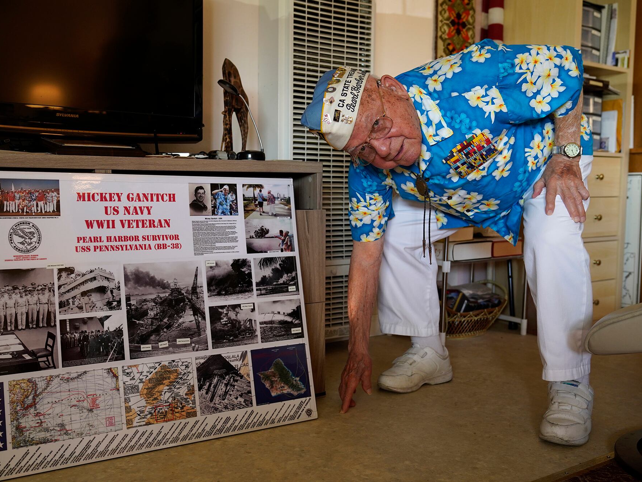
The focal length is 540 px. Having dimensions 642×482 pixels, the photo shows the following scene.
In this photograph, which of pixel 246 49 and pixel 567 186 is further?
pixel 246 49

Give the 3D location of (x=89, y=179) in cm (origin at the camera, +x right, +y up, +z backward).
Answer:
(-49, 13, -112)

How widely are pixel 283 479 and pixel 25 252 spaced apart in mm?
673

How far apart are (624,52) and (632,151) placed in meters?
0.46

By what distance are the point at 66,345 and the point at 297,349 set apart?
51 cm

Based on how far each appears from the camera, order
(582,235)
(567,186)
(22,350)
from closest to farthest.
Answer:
(22,350) → (567,186) → (582,235)

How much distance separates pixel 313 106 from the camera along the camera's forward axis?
1101mm

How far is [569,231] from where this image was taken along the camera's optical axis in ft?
4.06

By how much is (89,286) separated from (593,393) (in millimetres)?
1185

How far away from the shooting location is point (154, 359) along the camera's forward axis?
114cm

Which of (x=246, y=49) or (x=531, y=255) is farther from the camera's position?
(x=246, y=49)

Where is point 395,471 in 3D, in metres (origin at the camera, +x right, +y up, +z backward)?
(0.15, -0.45, -1.07)

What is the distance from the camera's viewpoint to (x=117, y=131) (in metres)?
1.45

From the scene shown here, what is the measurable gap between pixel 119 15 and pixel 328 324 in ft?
3.84

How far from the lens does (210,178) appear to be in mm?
1250

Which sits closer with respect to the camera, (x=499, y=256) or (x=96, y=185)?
(x=96, y=185)

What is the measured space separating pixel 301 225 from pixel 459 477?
68 centimetres

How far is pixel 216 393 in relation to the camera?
1.19 m

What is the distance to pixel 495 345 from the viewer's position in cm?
205

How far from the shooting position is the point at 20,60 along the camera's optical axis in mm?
1297

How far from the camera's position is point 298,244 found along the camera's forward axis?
1.39m

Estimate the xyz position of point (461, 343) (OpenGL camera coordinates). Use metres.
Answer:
(0.54, -0.39, -2.08)

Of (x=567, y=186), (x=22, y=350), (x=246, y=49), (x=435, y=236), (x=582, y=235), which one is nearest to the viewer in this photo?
(x=22, y=350)
